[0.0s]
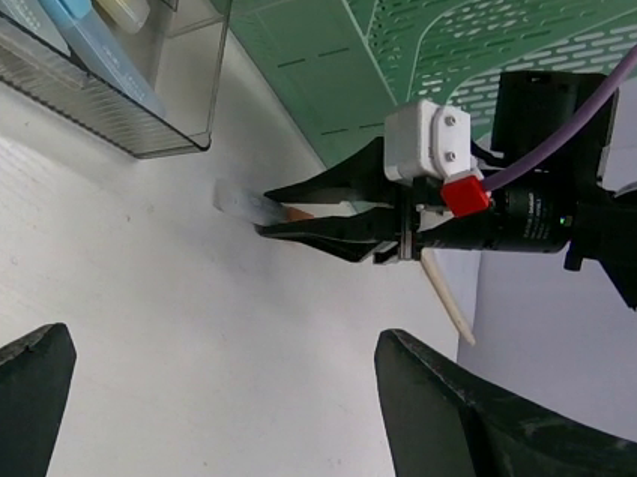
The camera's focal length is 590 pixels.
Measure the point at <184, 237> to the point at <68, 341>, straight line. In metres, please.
approx. 0.240 m
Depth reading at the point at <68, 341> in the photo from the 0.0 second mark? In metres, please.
approx. 0.143 m
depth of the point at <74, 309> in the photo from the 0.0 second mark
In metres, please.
approx. 0.300 m
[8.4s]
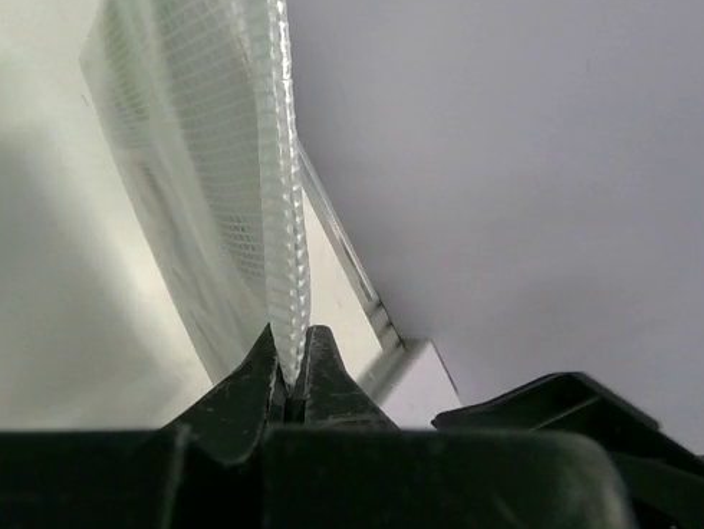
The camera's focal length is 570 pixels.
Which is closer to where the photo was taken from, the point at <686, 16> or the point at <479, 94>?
the point at <686, 16>
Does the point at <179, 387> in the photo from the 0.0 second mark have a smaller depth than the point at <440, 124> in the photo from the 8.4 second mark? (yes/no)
yes
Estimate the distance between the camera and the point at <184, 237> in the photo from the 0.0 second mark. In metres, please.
approx. 0.381 m
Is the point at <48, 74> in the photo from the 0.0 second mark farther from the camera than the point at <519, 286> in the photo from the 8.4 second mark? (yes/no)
no
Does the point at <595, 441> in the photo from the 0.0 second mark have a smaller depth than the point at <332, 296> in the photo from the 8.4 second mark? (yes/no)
yes
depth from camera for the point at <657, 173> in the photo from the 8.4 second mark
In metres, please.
approx. 0.513 m
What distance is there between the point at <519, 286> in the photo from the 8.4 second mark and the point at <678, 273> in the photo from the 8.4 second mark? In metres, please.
approx. 0.155 m
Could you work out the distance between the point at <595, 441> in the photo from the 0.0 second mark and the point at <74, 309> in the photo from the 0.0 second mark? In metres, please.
approx. 0.276 m
